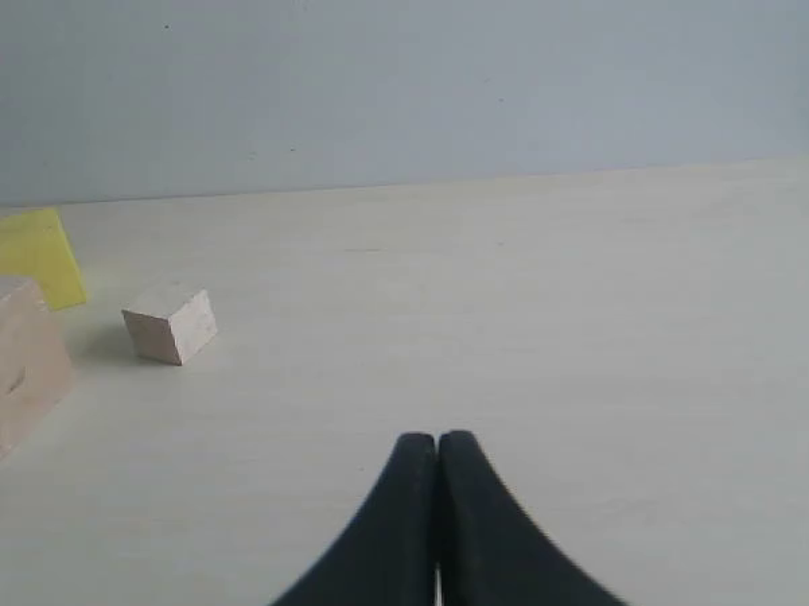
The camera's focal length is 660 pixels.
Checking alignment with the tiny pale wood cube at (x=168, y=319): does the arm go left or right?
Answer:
left
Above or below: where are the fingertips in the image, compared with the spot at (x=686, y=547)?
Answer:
above
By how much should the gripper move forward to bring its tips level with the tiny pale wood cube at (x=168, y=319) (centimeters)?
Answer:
29.3 centimeters
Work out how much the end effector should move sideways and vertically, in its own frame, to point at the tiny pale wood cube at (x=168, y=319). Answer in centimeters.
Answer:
16.3 centimeters left, 8.8 centimeters down
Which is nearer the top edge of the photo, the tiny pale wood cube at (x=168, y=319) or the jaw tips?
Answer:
the tiny pale wood cube at (x=168, y=319)
